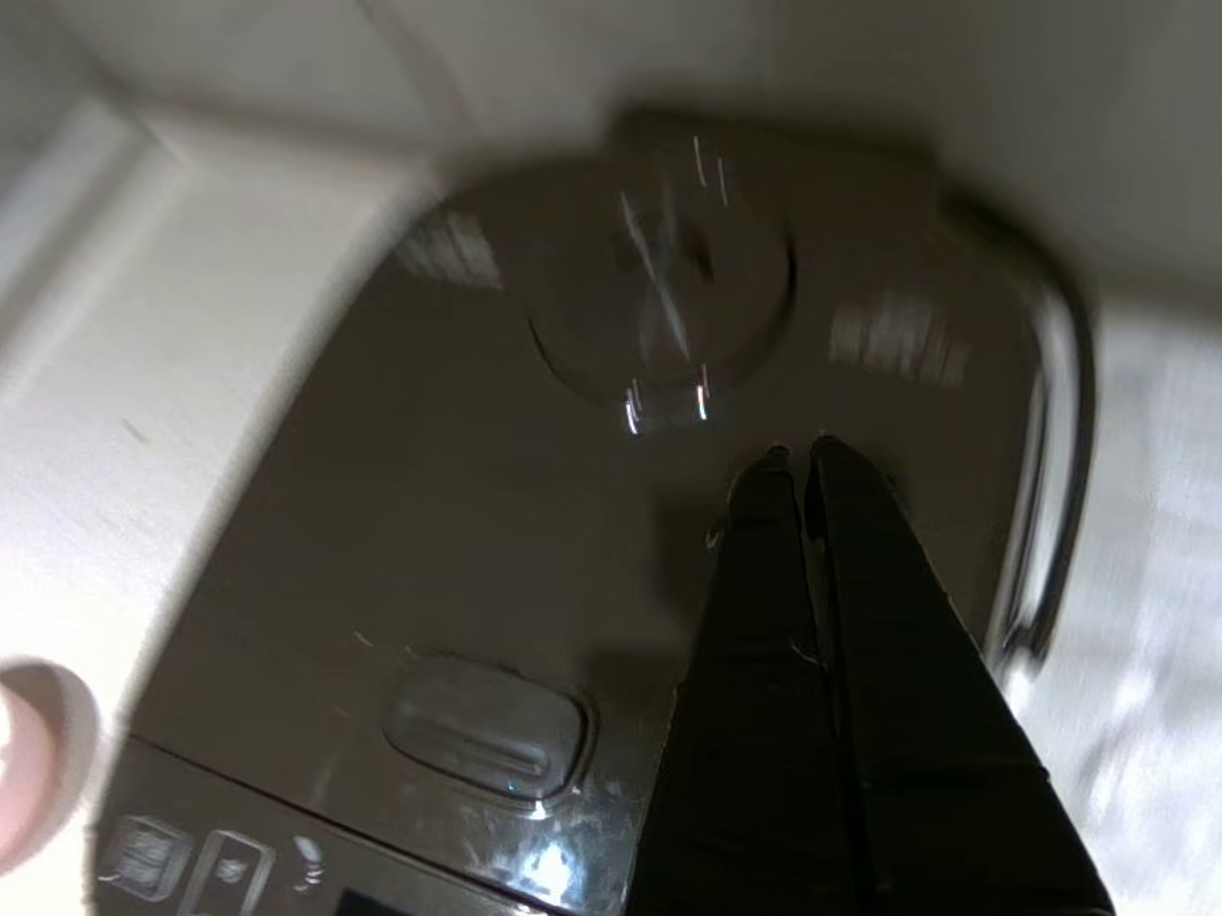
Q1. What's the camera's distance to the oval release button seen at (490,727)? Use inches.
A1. I'd estimate 9.7 in.

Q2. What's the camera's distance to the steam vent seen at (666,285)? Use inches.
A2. I'd estimate 11.3 in.

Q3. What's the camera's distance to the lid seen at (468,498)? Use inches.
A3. I'd estimate 10.8 in.

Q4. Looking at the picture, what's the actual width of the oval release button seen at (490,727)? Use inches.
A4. It measures about 1.2 in.

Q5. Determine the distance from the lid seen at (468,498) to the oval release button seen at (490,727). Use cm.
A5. Looks like 6.9 cm.

